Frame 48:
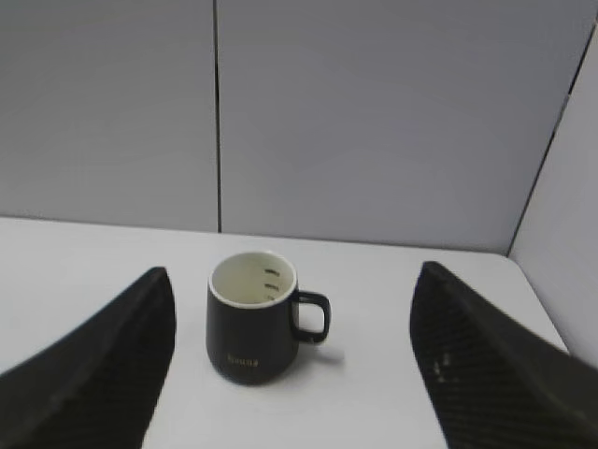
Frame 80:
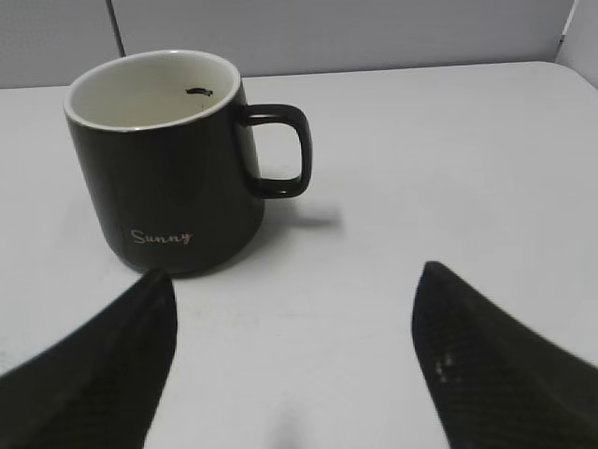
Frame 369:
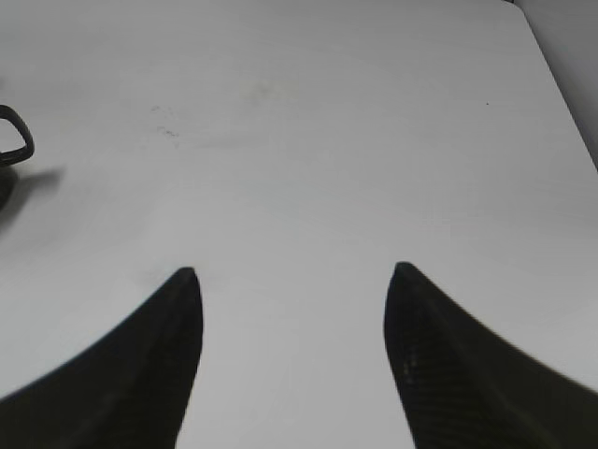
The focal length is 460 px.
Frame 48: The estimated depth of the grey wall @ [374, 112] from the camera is 522 mm.
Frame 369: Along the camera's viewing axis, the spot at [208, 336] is 323 mm out.
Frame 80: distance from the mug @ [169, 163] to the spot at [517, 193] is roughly 205 mm
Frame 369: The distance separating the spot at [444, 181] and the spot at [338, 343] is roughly 181 mm.
